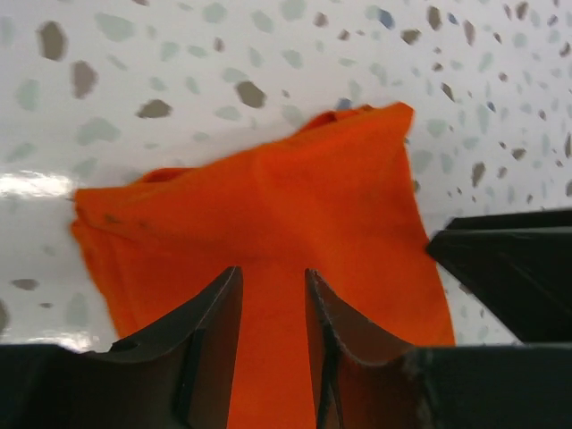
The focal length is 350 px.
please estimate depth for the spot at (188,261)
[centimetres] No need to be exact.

The distance from the camera to the spot at (188,261) is 19 cm.

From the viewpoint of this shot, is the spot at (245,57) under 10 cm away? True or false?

False.

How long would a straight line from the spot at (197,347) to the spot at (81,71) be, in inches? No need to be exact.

The distance separating the spot at (197,347) and the spot at (81,71) is roughly 7 in.

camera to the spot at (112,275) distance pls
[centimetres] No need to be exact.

The depth of the spot at (112,275) is 18 cm.

